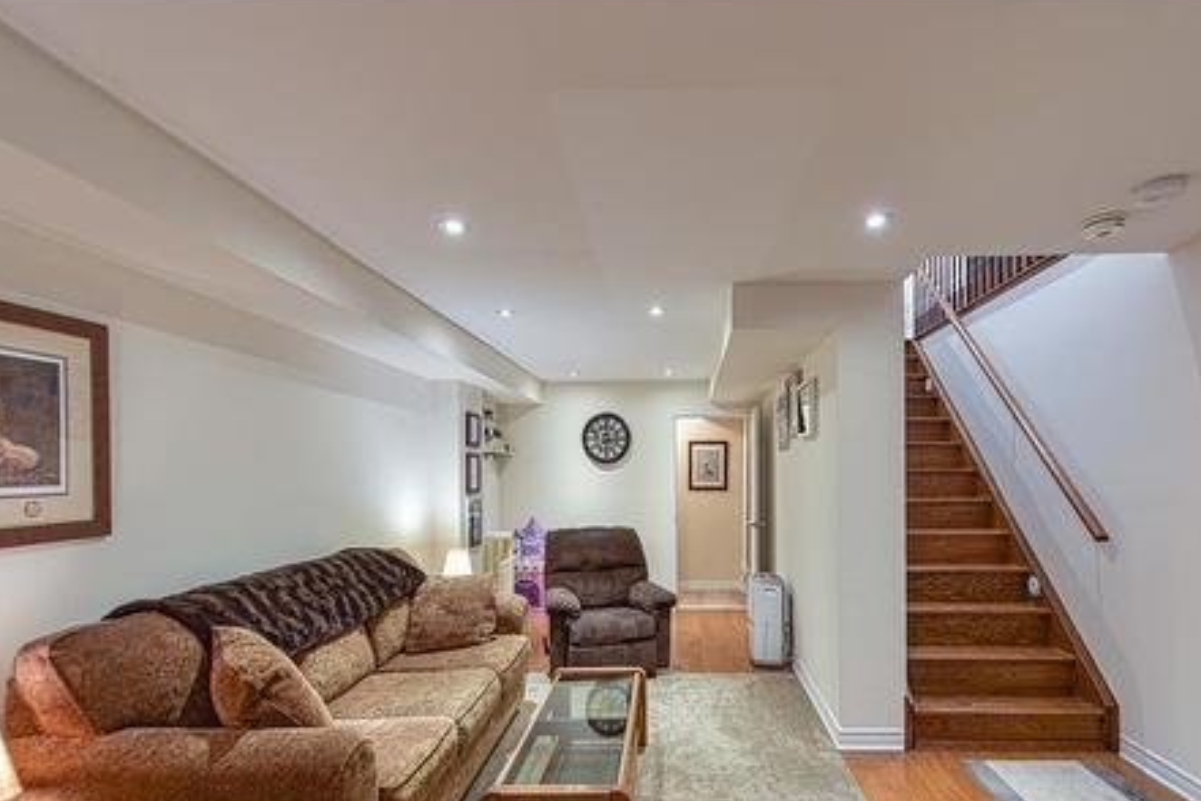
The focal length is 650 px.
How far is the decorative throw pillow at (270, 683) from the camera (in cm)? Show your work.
Edge pixels: (211, 701), (325, 701)
True span ≈ 33.5 cm
Apparent span = 325 − 211 = 114 px
Distance = focal length × true span ÷ apparent span = 650 × 33.5 ÷ 114 = 191.0 cm
